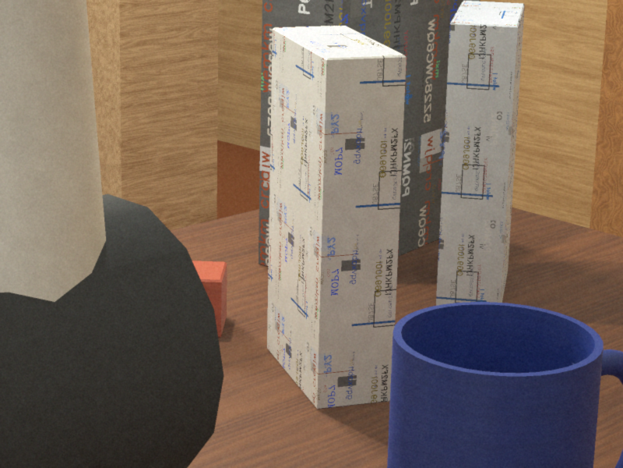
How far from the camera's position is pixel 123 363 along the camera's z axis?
0.439 metres

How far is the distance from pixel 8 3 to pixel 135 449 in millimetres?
131

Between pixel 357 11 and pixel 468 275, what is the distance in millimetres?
166

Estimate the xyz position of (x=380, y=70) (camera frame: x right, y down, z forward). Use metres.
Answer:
(0.032, -0.075, 0.729)

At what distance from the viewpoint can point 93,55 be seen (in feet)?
11.267

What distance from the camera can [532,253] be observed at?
102.1 cm

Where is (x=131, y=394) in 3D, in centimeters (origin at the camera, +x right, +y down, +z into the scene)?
(-5.0, 4.5, 44.1)

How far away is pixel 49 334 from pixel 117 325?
0.022m

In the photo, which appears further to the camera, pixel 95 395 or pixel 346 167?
pixel 346 167

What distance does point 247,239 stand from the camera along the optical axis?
103.7 centimetres

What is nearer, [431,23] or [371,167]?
[371,167]

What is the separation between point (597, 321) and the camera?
0.901 m

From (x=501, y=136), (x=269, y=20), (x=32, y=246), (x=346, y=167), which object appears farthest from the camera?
(x=269, y=20)

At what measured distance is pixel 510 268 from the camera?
99.0 cm

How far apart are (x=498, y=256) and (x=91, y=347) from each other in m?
0.492

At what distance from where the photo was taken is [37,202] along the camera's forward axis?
42.4cm

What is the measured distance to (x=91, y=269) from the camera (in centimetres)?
44.2

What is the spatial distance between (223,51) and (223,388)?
4453 millimetres

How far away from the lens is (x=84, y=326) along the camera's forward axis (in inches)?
17.06

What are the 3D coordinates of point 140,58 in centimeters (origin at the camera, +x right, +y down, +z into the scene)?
(-37.0, -37.8, 340.8)

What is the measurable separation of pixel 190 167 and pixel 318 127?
2.859 metres

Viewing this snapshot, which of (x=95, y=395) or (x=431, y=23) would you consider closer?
(x=95, y=395)

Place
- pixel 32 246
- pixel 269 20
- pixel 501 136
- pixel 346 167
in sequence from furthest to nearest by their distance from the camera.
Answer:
pixel 269 20, pixel 501 136, pixel 346 167, pixel 32 246
